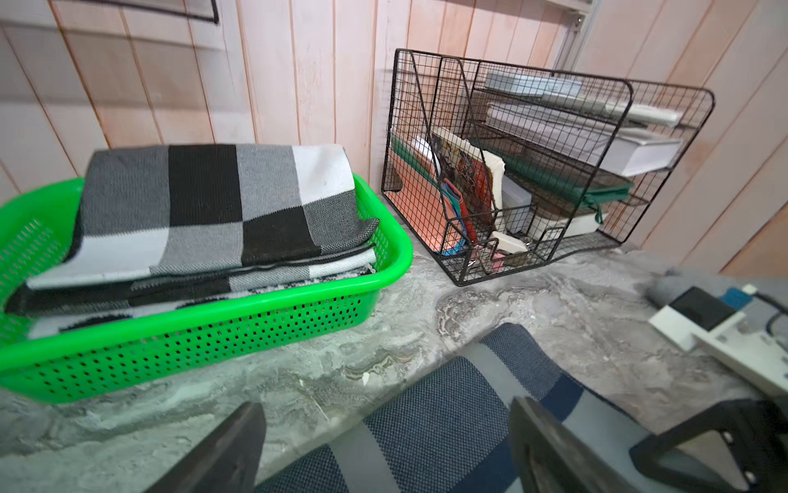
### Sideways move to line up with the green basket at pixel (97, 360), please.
Maybe 210 mm to the left.

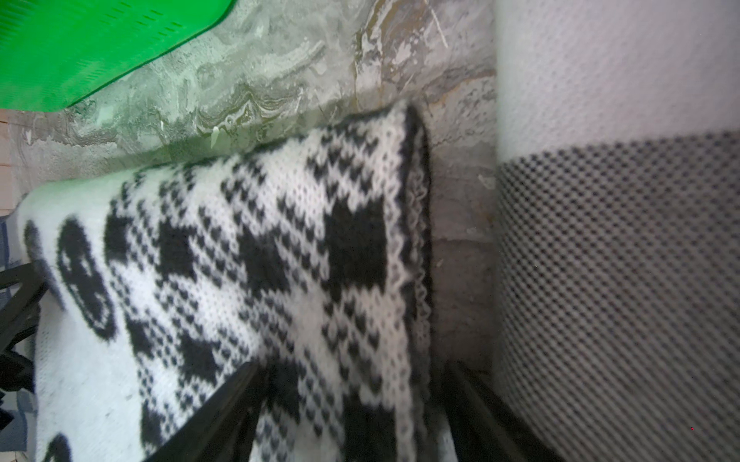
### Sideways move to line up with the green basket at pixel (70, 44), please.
Maybe 176 mm to the left.

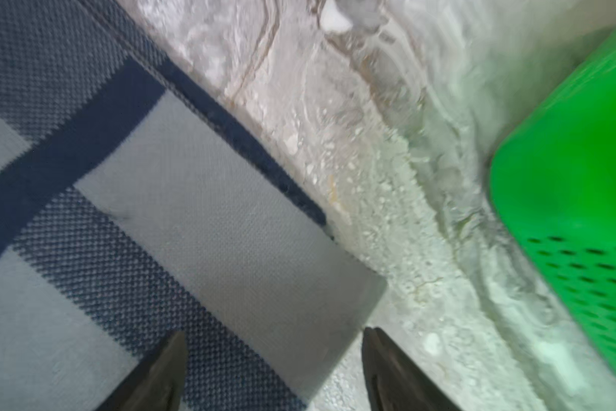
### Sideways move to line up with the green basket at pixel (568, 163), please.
Maybe 120 mm to the right.

